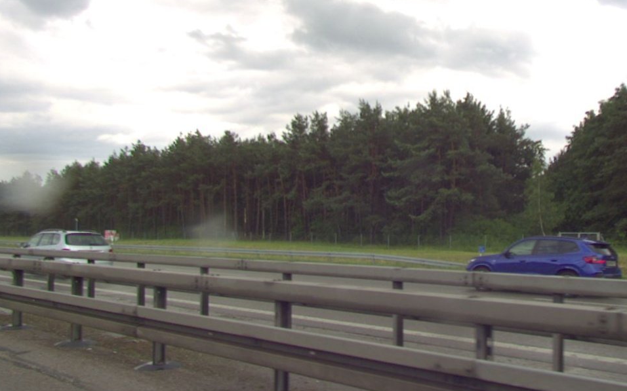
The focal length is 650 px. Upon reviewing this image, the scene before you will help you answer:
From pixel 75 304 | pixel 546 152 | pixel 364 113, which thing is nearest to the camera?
pixel 75 304

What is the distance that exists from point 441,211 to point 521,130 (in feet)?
64.7

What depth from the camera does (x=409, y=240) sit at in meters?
60.1

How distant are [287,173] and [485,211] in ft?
75.8

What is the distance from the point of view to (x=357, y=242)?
6724 centimetres

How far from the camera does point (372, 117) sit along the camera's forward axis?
66.1 m

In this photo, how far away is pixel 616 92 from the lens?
51.1 meters

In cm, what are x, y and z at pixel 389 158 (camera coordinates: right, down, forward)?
(733, -336, 6127)

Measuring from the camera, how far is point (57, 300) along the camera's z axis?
47.3ft

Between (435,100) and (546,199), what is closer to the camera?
(546,199)

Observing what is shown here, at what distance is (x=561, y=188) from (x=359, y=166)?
778 inches

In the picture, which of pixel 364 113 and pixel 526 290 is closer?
pixel 526 290

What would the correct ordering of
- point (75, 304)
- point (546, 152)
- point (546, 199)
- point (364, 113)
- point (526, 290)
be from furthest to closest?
point (546, 152) → point (364, 113) → point (546, 199) → point (75, 304) → point (526, 290)

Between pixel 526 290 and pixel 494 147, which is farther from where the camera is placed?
pixel 494 147

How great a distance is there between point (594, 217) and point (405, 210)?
1658 centimetres

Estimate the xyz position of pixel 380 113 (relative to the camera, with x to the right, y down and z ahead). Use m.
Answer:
(7.03, -8.20, 66.94)

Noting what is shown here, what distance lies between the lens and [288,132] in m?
76.6

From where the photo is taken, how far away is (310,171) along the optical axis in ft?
223

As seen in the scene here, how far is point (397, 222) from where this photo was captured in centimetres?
5904

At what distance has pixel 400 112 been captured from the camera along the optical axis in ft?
259

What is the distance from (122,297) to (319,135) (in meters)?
59.5

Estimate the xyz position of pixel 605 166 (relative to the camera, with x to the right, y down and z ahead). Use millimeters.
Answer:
(24087, -2328, 51811)

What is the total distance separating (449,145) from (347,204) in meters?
11.3
